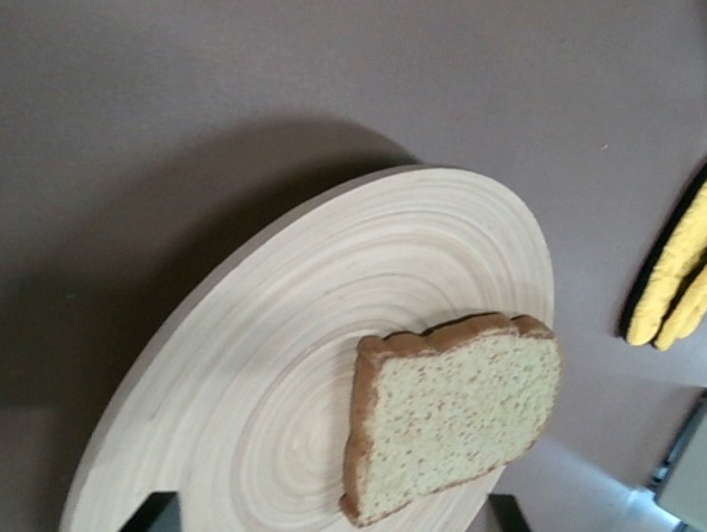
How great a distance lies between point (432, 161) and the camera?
318 millimetres

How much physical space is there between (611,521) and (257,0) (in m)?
1.032

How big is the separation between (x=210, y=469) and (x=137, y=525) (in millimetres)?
134

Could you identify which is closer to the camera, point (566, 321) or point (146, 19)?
point (146, 19)

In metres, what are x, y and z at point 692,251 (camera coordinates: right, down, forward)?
(0.365, -0.016, 0.637)

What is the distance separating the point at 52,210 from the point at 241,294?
0.065 metres

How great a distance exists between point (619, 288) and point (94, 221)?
50.1 centimetres

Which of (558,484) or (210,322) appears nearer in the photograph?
(210,322)

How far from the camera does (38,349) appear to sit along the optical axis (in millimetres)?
208

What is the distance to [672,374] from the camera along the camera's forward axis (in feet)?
2.840

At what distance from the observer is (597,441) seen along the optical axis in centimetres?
72.1

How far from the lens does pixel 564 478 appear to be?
68.7 cm

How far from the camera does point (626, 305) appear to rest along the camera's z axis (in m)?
0.602

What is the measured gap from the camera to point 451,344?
12.57 inches

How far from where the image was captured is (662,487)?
1101 mm

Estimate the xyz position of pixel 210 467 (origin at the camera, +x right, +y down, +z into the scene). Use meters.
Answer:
(-0.063, 0.089, 0.260)

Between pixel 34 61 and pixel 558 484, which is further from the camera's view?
pixel 558 484
